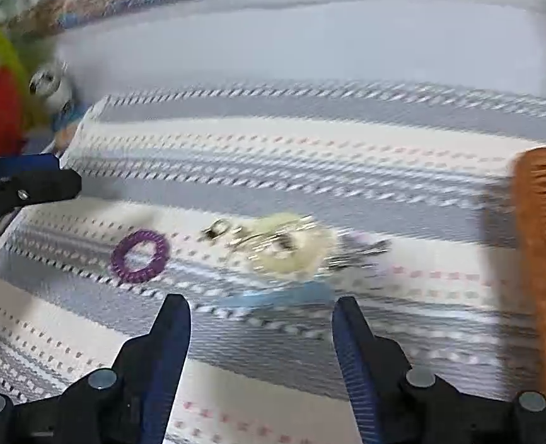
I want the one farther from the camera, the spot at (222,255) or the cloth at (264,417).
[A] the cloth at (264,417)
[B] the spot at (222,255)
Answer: [B] the spot at (222,255)
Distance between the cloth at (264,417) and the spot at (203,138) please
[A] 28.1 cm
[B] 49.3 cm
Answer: [A] 28.1 cm
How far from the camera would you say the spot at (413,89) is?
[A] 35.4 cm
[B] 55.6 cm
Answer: [A] 35.4 cm
